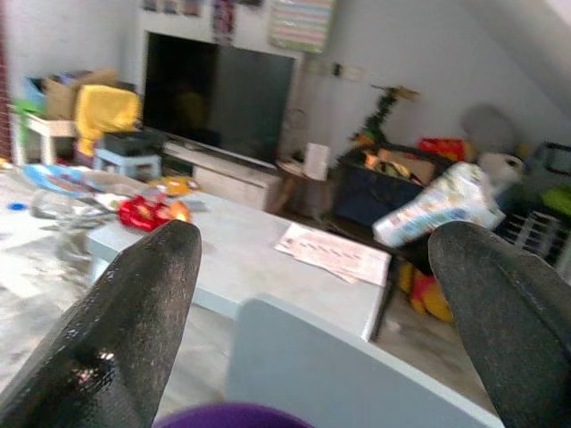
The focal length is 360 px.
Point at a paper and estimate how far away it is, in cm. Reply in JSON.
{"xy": [348, 259], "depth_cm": 105.5}
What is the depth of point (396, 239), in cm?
134.1
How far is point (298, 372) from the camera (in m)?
0.48
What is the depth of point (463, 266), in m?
0.09
